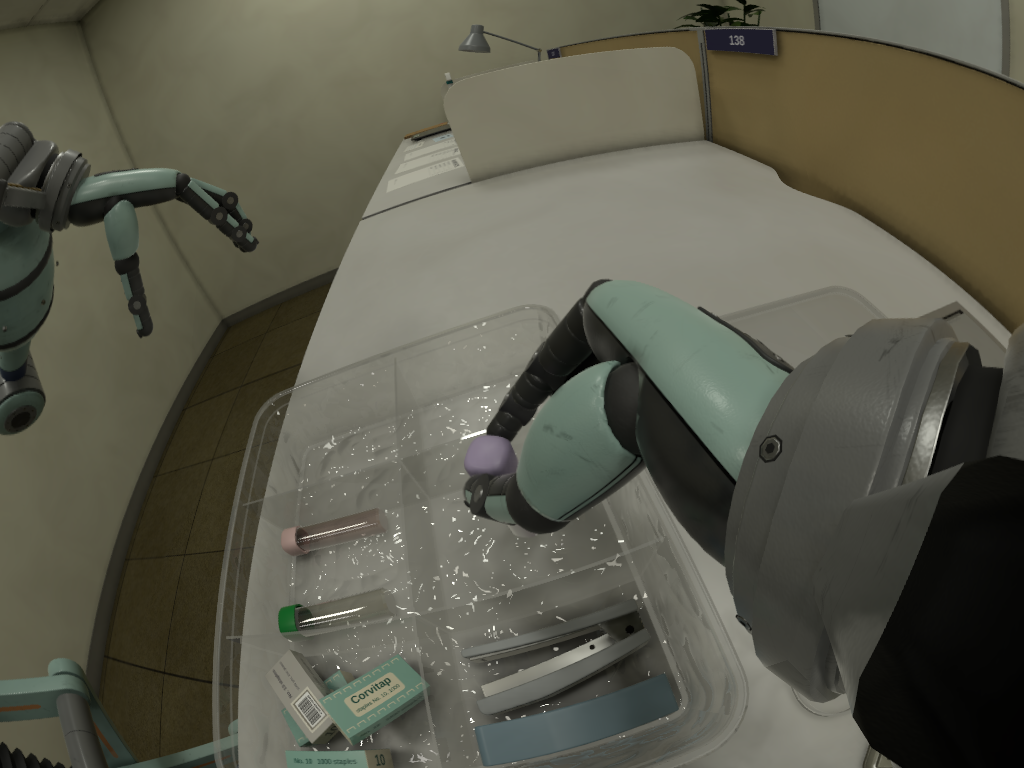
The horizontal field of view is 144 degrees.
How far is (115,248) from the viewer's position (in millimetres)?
188

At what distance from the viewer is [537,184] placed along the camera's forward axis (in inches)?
27.30

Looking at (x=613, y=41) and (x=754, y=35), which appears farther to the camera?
(x=613, y=41)

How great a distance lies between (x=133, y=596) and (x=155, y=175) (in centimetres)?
190.6

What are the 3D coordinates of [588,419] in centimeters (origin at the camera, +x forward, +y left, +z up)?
(9.0, -1.7, -0.8)

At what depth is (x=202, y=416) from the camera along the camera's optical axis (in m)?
1.788

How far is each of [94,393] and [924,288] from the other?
106.96 inches

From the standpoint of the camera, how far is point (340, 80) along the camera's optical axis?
5.460ft

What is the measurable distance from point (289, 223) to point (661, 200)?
2.406 m

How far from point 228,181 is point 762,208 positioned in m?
2.710

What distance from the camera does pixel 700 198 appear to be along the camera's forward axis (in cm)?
52.9

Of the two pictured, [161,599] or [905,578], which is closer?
[905,578]

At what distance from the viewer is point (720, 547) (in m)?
0.062

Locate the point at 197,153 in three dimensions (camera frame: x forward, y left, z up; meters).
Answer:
(1.682, 1.915, 1.404)

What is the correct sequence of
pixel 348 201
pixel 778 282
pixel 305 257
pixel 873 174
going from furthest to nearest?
pixel 305 257
pixel 348 201
pixel 873 174
pixel 778 282

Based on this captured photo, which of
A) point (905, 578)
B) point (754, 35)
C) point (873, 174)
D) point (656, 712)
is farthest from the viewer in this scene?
point (754, 35)

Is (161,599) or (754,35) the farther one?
(161,599)

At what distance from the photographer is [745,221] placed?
0.457 m

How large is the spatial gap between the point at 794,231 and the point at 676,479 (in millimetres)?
537

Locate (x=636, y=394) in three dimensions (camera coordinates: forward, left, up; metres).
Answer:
(0.085, -0.027, -0.002)

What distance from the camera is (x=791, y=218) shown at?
1.463ft

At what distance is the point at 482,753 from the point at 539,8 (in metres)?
2.632

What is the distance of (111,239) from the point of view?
0.183m
